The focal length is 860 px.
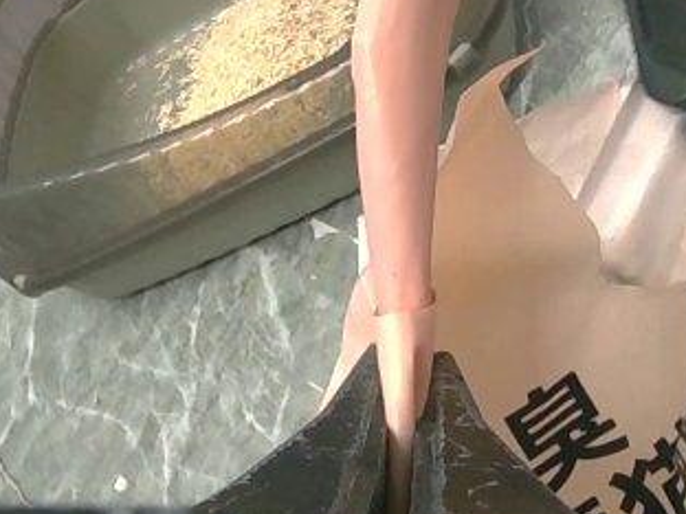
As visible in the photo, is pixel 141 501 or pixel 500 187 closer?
pixel 500 187

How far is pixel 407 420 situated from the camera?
0.108m

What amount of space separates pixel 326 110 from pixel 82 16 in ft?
1.012

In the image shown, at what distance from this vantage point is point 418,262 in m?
0.117

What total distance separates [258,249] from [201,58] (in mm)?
192

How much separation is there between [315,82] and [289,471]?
1.118 feet

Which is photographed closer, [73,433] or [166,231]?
[166,231]

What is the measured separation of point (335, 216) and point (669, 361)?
320mm

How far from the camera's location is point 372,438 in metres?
0.101

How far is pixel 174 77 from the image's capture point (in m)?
0.646

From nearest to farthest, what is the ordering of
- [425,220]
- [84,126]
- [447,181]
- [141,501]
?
[425,220], [447,181], [141,501], [84,126]

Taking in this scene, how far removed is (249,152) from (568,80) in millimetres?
169

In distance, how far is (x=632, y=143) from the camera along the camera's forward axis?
0.709 ft

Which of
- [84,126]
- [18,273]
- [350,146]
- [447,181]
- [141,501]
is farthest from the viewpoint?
[84,126]

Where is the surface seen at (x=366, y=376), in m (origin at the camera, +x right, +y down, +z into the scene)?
(0.004, 0.017, 0.126)

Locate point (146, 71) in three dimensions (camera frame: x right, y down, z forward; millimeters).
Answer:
(-145, -139, 669)

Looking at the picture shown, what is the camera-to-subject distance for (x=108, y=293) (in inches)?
21.26

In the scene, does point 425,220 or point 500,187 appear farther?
point 500,187

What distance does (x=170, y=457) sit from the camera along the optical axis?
47.4cm

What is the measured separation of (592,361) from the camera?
0.563 feet

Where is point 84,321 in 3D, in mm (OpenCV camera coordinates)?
(-163, 42, 574)

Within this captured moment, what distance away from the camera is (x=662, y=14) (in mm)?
207

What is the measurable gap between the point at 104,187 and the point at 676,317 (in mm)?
341
